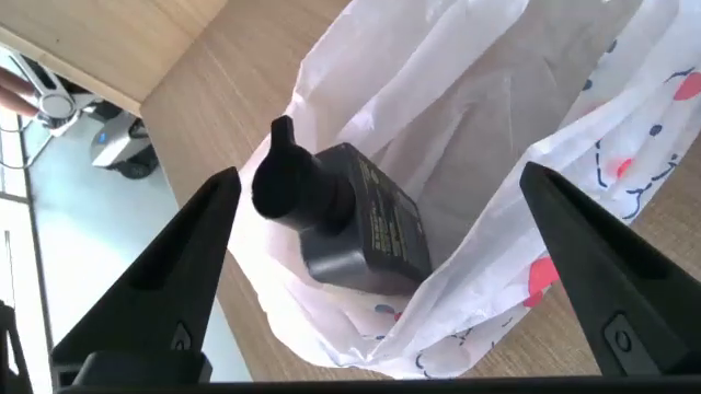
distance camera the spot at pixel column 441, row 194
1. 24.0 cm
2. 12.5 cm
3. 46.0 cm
1

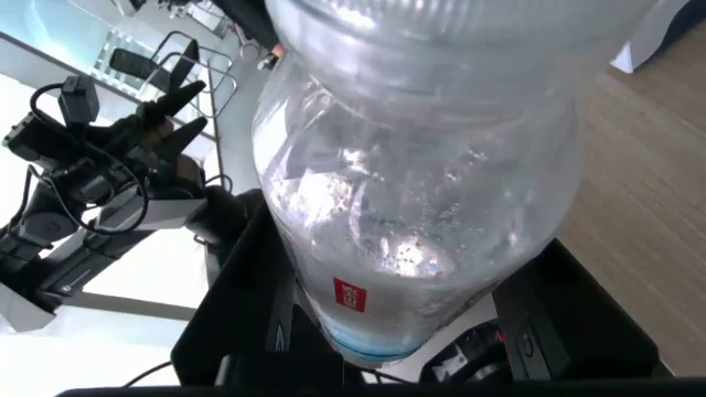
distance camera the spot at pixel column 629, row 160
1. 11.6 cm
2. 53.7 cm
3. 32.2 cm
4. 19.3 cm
3

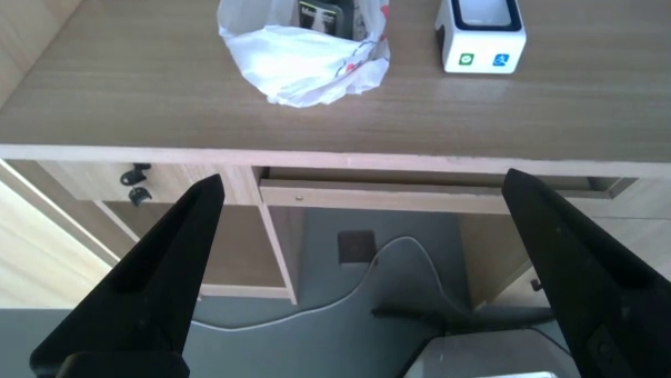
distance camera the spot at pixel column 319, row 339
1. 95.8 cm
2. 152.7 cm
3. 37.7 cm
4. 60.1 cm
1

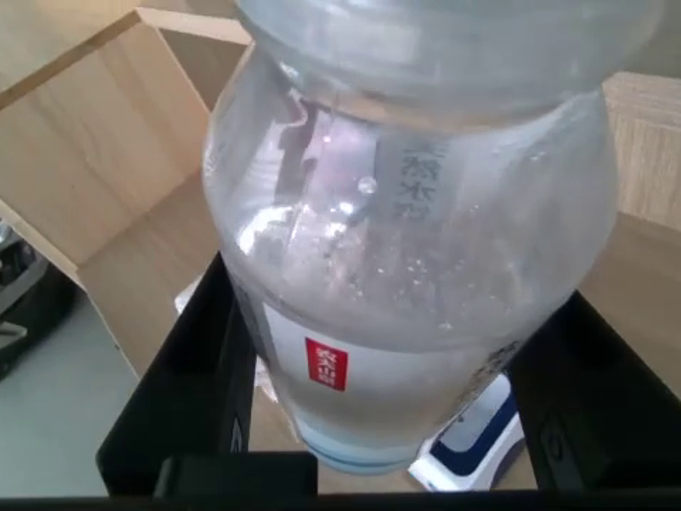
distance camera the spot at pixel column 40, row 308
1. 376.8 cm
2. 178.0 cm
2

